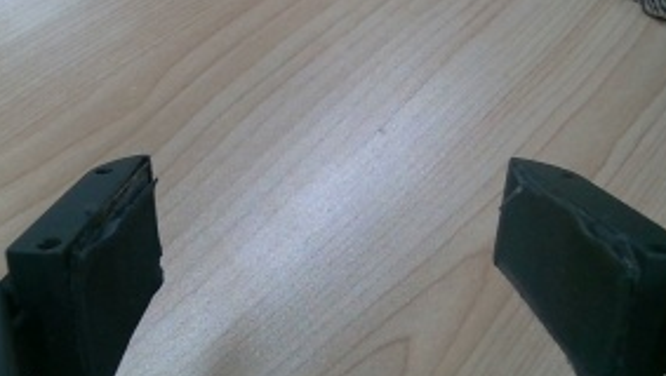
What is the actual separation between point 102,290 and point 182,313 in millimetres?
73

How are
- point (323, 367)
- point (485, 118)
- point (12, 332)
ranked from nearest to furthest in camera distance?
1. point (12, 332)
2. point (323, 367)
3. point (485, 118)

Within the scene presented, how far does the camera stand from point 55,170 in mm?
165

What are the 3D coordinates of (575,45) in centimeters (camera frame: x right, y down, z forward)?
(9.5, -5.6, 21.0)

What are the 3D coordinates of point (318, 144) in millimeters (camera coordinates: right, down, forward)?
(-5, -15, 178)

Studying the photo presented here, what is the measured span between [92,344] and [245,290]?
3.09 inches

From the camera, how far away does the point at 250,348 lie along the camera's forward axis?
0.144m

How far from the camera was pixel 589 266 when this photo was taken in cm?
8.3

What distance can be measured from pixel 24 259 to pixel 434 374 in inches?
4.48

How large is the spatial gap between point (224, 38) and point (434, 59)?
8.2cm

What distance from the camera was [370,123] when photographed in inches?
7.25

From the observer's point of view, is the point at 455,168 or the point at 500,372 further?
the point at 455,168

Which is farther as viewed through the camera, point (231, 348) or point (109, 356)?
point (231, 348)

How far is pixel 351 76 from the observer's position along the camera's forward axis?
19.4 centimetres

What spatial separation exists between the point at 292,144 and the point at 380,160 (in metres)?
0.030

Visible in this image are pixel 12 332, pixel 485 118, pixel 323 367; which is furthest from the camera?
pixel 485 118

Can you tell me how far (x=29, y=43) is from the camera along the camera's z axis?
0.621 ft

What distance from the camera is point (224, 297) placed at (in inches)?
5.93

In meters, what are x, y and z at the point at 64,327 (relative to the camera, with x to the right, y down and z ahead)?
(-0.039, 0.020, 0.071)

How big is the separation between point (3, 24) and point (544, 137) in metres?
0.210

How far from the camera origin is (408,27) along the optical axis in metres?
0.208

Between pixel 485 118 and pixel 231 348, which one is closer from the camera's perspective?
pixel 231 348

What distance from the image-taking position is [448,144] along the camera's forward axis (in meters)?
0.182
